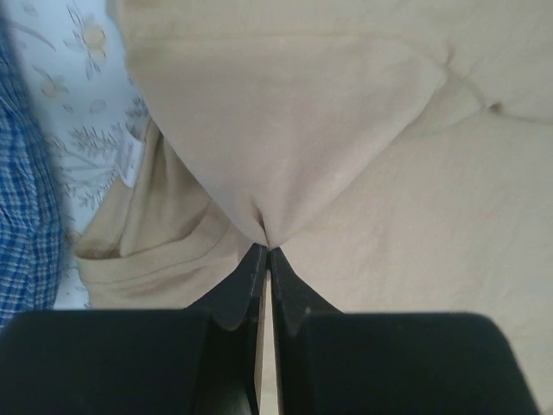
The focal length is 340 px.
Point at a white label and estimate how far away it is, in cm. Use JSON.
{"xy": [131, 149], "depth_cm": 19.4}
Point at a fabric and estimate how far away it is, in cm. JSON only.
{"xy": [29, 211], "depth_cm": 19.8}
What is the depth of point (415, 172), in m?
0.22
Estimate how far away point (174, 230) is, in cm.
23.0
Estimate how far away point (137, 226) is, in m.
0.22
